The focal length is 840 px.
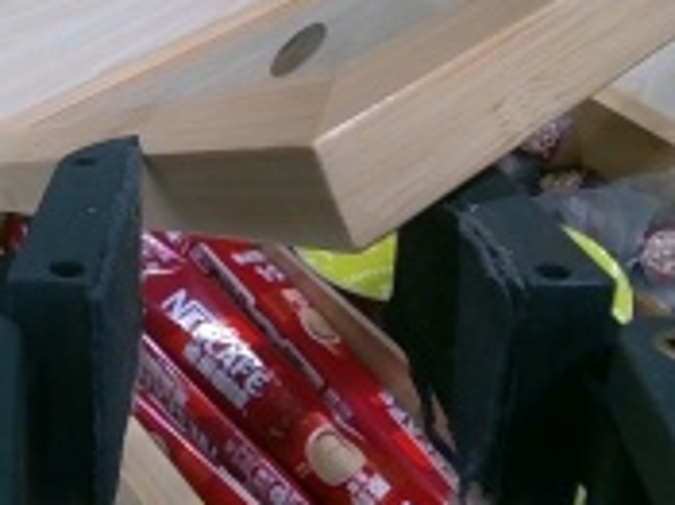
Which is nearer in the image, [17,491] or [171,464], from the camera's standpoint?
[17,491]

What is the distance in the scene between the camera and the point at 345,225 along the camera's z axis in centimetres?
9.1

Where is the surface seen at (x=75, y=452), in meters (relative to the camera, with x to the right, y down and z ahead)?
(-0.024, 0.018, 0.075)

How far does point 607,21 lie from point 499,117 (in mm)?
31

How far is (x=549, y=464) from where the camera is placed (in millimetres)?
84

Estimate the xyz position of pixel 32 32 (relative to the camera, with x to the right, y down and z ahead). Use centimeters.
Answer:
(-17.1, -12.3, 44.1)

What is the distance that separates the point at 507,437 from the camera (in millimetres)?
82

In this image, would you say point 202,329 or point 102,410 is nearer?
point 102,410

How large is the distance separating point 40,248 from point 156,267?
16.7 cm

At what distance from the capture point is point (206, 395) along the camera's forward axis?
8.88 inches

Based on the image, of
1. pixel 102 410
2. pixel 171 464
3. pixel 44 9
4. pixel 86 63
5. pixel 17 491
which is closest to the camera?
pixel 17 491

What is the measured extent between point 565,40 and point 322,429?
0.427 feet

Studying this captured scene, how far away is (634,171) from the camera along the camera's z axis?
0.324m

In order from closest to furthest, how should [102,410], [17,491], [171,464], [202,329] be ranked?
[17,491] → [102,410] → [171,464] → [202,329]

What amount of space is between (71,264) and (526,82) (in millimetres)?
62

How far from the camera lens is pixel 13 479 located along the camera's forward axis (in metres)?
0.053

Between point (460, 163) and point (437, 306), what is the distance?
0.017m

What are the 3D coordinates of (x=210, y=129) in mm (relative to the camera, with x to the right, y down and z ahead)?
(-18, -17, 116)

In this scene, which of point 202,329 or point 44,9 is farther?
point 44,9

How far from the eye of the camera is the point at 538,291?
7.6 centimetres

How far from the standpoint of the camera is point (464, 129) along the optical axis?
0.099m

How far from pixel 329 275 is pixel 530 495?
169 millimetres

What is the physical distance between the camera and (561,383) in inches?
3.15
